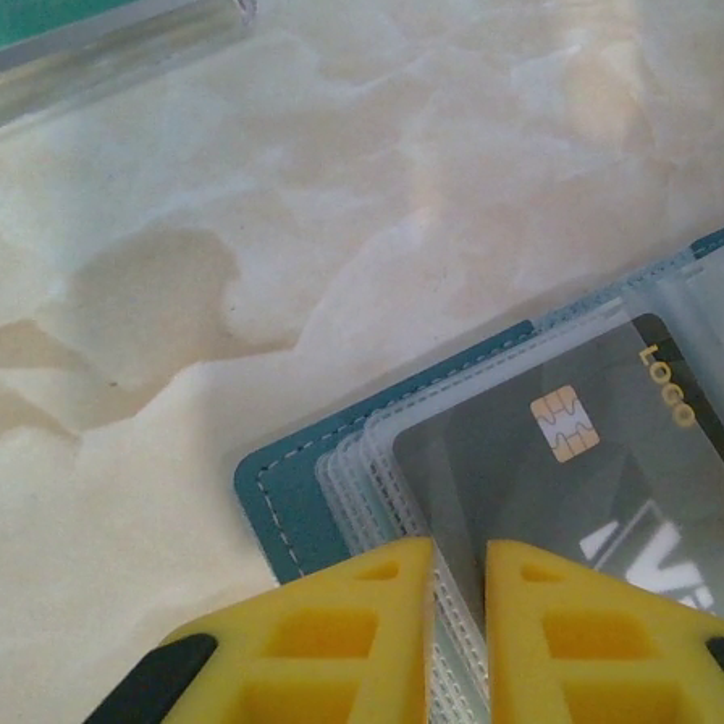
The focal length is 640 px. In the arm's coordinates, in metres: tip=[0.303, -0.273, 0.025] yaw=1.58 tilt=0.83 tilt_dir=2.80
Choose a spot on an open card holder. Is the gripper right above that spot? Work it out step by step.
Open card holder: pixel (298, 490)
Spot straight below the gripper: (455, 572)
Offset right in the image ≈ -0.024 m
Offset up in the image ≈ 0.012 m
Image right, in the arm's axes = (cos(yaw), sin(yaw)) = (cos(1.58), sin(1.58)) = (-0.009, 1.000)
Image up, in the arm's axes = (-sin(yaw), cos(yaw)) = (-1.000, -0.009)
Move = offset right × image right + offset up × image up = -0.024 × (-0.009, 1.000) + 0.012 × (-1.000, -0.009) = (-0.012, -0.024) m
New position = tip + move = (0.303, -0.273) + (-0.012, -0.024) = (0.291, -0.297) m
Distance to move = √((-0.012)² + (-0.024)²) = 0.027 m
Lined up (within 0.02 m)? 0.027 ≥ 0.02, so no
